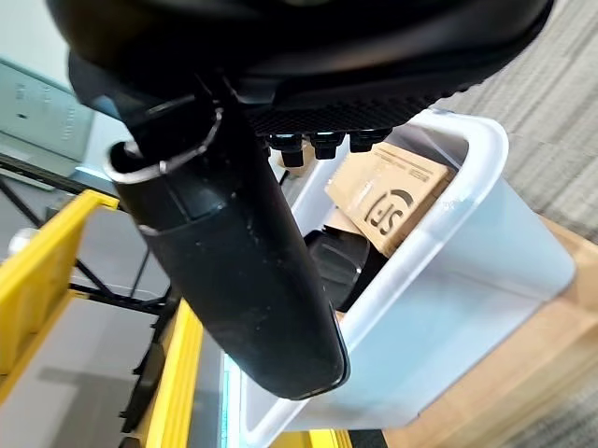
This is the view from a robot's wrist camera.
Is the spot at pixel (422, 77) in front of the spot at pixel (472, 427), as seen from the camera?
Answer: yes
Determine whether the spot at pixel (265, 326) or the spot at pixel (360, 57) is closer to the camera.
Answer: the spot at pixel (360, 57)
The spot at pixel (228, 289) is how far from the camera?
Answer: 6.2 centimeters
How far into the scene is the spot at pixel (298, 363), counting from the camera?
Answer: 7.8 centimeters
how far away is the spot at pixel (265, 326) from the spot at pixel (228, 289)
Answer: 1.4 centimeters
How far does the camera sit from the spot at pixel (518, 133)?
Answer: 70.2 centimeters
